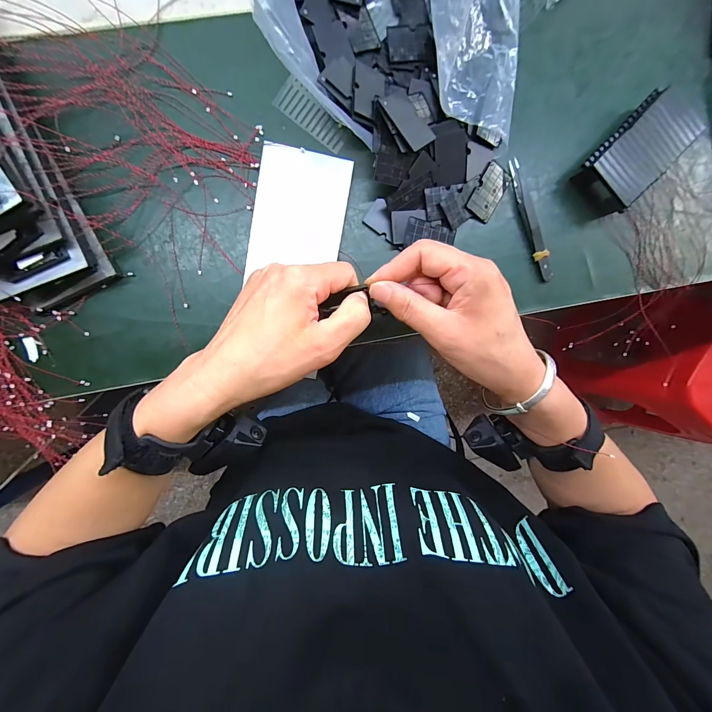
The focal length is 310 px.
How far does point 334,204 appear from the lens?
0.936 feet

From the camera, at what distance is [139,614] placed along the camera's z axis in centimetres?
19.4

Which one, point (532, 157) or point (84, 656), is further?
point (532, 157)

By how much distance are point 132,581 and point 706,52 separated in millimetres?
666

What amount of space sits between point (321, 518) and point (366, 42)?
1.327ft

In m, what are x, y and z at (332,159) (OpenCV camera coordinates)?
(-0.021, -0.178, 0.280)

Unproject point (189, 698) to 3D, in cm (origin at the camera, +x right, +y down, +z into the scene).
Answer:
(-8.6, 17.6, 15.9)

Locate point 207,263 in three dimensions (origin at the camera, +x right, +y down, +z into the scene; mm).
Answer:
(-137, -86, 286)

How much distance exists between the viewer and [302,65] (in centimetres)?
24.6

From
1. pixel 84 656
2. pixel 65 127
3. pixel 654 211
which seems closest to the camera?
pixel 84 656

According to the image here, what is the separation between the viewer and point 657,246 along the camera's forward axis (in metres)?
0.31

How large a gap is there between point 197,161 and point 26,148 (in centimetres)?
11.8

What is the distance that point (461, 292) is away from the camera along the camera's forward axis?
19.9 centimetres

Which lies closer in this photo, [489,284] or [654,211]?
[489,284]

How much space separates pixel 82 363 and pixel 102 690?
23.9 cm

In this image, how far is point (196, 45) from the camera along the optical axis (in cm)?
27.1

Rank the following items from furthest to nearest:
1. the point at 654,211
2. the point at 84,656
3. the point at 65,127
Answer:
the point at 654,211 > the point at 65,127 > the point at 84,656

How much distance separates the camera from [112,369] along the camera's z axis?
0.932ft

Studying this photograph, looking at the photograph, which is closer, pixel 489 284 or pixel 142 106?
pixel 489 284

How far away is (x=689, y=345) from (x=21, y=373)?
1084 millimetres

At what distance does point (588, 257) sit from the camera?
1.022ft

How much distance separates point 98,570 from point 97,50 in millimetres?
403

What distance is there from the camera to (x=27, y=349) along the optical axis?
0.909 feet
